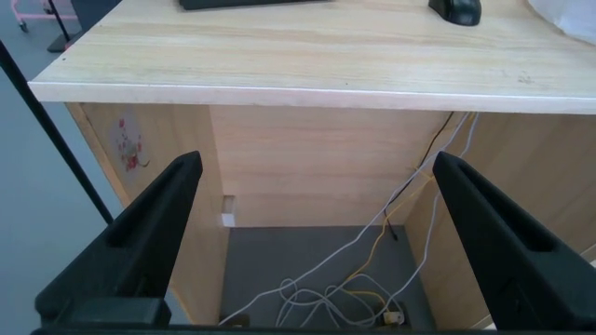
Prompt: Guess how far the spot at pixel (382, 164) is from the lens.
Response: 106.5 centimeters

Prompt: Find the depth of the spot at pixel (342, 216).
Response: 126.8 centimeters

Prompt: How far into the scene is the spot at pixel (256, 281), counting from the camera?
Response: 113.3 centimeters

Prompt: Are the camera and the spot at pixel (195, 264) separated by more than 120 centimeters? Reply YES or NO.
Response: NO

